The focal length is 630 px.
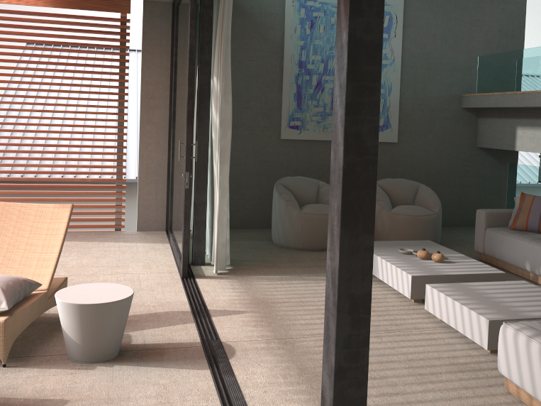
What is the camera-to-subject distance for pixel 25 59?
14883mm

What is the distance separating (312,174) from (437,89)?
2.25 metres

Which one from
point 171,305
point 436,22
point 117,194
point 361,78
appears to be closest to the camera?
point 361,78

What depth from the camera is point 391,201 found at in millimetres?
7907

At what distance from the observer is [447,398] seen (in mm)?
3549

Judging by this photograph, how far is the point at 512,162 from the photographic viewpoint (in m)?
9.36

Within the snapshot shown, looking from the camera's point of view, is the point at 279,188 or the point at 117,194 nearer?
the point at 279,188

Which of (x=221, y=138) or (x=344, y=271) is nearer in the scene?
(x=344, y=271)

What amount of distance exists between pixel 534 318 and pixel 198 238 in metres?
3.35

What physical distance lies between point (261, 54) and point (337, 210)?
6.56m

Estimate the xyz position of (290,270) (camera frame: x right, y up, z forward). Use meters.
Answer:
(0.20, -0.67, 6.37)

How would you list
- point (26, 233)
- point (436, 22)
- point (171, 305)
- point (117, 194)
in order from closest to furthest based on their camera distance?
point (26, 233) < point (171, 305) < point (117, 194) < point (436, 22)

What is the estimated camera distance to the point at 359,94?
6.53ft

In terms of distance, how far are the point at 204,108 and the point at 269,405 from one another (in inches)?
138

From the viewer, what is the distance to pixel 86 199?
814cm

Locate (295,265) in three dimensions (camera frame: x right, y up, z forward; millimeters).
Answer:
(261, -639, 6585)

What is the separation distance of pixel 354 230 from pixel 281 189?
550 cm

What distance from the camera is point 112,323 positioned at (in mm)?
3954

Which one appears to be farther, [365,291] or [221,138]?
[221,138]

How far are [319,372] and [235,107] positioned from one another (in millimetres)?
5060

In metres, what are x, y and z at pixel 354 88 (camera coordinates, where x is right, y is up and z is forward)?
(0.27, 0.37, 1.98)

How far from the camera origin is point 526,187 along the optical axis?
8866 mm

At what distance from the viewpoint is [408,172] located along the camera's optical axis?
9.00 metres
